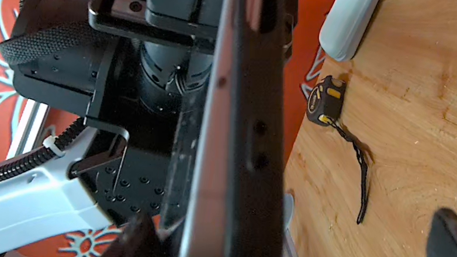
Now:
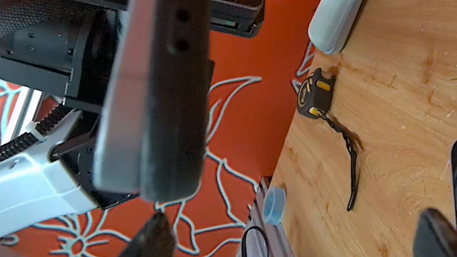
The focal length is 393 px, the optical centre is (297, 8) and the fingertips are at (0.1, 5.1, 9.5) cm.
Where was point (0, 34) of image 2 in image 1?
[28, 58]
